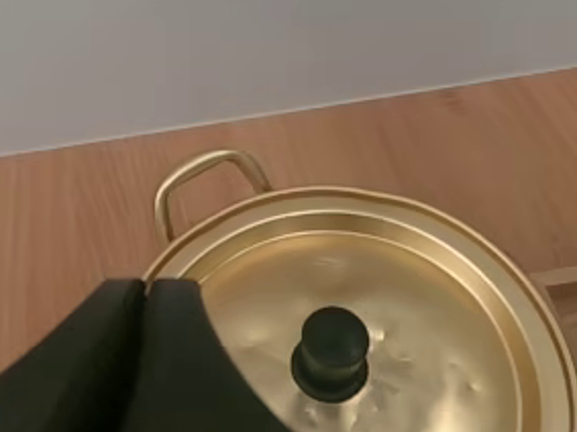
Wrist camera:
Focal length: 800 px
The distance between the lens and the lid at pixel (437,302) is 12 inches.
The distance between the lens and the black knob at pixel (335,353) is 11 inches.
